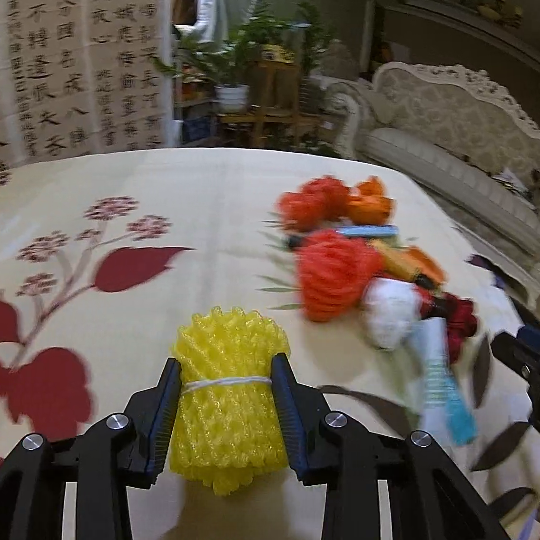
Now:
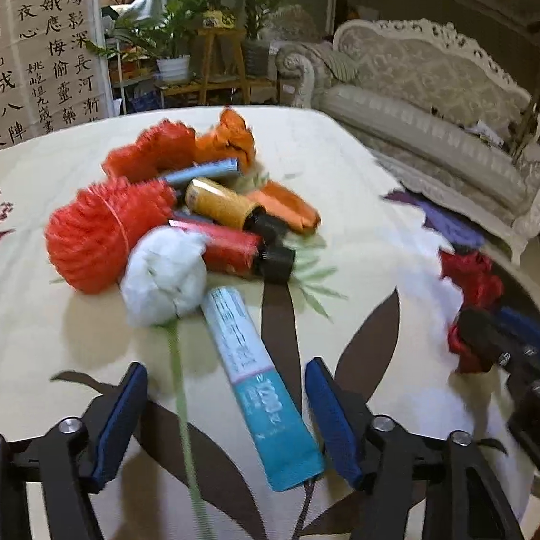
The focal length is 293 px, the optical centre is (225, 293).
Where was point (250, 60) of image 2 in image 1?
[304, 97]
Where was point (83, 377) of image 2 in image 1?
[343, 389]
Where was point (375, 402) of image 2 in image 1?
[488, 395]
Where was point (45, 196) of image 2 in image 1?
[207, 219]
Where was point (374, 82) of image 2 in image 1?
[411, 125]
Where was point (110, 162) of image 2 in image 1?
[291, 207]
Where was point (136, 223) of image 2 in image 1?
[367, 272]
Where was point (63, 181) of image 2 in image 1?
[218, 207]
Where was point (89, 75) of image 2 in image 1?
[154, 92]
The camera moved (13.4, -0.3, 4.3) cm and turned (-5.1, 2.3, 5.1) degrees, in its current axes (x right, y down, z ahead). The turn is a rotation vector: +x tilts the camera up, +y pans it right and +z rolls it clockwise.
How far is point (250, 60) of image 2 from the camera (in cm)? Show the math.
Same point in image 1: (304, 97)
Lens distortion: too large to triangulate
Estimated depth ≈ 106.0 cm
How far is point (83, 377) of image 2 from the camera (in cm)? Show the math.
Same point in image 1: (343, 389)
Lens distortion: too large to triangulate
Estimated depth ≈ 12.4 cm
